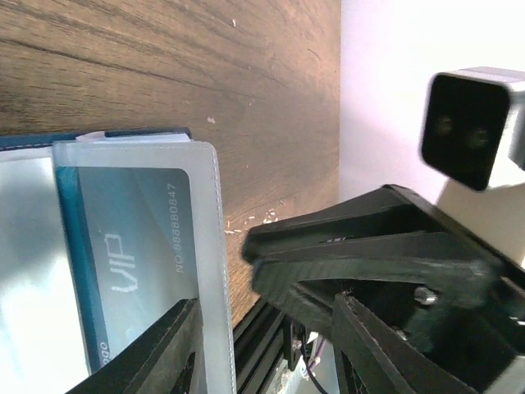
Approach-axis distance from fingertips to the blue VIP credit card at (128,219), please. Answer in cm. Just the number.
1.5

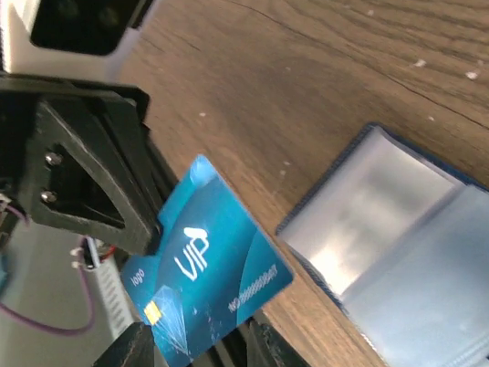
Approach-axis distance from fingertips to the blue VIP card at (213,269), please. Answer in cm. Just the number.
3.7

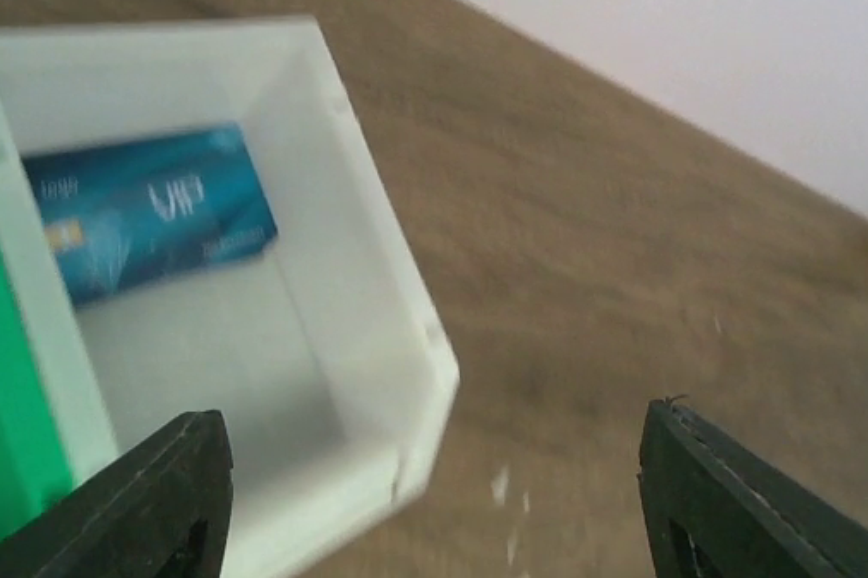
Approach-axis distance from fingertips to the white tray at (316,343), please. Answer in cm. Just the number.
15.9

